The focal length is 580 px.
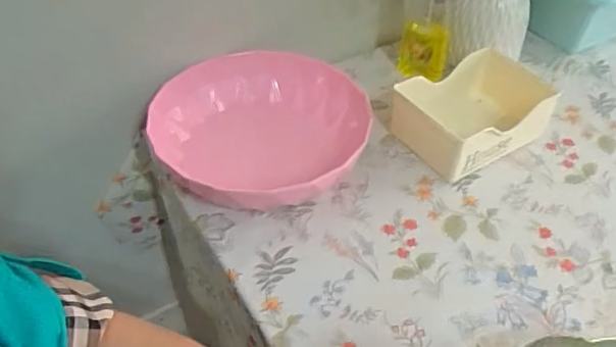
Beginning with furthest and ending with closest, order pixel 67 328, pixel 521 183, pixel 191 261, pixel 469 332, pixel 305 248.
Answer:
pixel 191 261
pixel 521 183
pixel 305 248
pixel 469 332
pixel 67 328

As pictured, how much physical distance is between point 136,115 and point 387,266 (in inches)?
14.44

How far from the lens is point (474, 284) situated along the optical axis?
1.775 feet

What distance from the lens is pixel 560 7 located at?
0.766m

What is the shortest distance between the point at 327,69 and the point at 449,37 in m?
0.188

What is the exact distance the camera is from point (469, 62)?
0.699 metres

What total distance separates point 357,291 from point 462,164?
0.189 metres

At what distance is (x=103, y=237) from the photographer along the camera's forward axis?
31.00 inches

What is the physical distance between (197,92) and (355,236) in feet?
0.905

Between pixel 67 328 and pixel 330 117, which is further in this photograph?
pixel 330 117

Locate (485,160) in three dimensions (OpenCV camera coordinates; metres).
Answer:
(0.198, -0.014, 0.644)

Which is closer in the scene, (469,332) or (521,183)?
(469,332)

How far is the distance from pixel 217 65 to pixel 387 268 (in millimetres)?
336

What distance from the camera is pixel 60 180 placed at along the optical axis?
70.5 cm

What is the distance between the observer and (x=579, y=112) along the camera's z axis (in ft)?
2.386

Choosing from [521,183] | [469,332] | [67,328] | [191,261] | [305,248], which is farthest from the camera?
[191,261]

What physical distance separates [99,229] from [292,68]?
33.6cm

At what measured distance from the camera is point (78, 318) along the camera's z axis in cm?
38.9

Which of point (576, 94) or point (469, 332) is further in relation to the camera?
point (576, 94)

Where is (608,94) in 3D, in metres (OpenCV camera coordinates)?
(0.390, -0.103, 0.754)

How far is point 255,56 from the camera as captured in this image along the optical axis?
2.354 feet

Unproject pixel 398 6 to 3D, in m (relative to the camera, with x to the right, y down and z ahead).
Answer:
(0.127, -0.234, 0.813)

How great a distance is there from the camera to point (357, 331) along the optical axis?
0.508 meters
